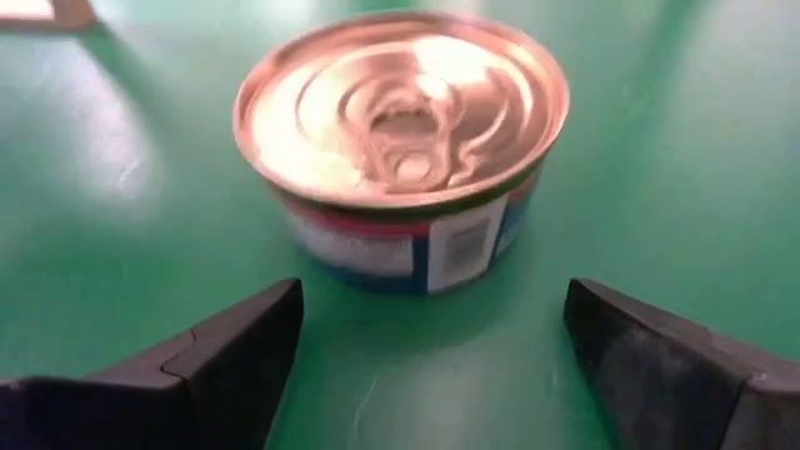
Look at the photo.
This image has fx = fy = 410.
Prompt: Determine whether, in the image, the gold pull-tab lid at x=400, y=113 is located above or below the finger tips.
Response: Above.

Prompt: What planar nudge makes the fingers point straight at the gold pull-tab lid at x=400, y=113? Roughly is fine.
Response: Left: 11 millimeters, up: 48 millimeters.

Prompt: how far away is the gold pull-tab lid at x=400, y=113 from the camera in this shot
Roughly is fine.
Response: 104 millimeters.

